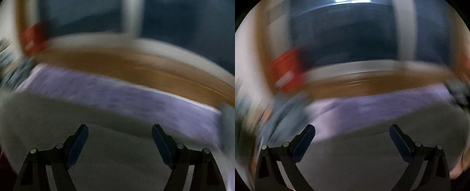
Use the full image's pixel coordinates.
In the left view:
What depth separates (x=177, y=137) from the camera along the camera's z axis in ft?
0.63

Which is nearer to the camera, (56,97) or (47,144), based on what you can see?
(47,144)

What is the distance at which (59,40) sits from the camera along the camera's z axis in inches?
17.76

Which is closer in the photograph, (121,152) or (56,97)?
(121,152)

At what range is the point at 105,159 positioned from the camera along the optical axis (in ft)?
0.54

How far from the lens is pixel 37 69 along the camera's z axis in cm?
39.3

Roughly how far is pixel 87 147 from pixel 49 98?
19.8 cm

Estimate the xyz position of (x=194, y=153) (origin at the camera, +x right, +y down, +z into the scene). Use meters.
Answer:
(0.069, 0.051, 0.061)

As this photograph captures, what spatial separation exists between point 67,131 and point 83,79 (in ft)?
0.60

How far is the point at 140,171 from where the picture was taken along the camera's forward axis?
146mm

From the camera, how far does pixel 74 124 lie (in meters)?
0.21

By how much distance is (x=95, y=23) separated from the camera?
333 mm

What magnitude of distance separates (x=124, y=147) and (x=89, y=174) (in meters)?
0.09

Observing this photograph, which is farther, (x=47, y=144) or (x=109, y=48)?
(x=109, y=48)

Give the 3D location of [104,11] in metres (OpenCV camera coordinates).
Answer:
(-0.048, -0.316, 0.285)

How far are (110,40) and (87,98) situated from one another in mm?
246

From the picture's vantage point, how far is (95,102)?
10.15 inches
